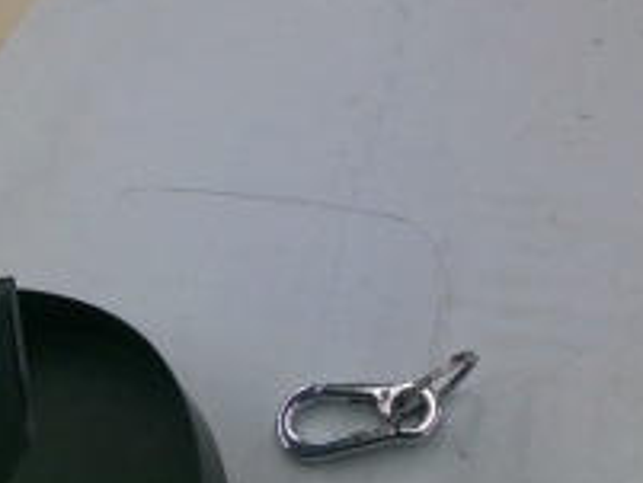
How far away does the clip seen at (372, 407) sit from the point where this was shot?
Around 8.2 inches.

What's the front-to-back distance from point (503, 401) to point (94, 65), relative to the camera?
Around 4.9 inches.

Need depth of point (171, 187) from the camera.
Around 10.9 inches.

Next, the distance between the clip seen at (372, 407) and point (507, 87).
Around 5.6 inches.

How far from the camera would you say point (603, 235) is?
Around 9.2 inches.

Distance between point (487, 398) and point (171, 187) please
Around 5.8 inches.

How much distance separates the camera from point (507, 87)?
Around 11.0 inches.

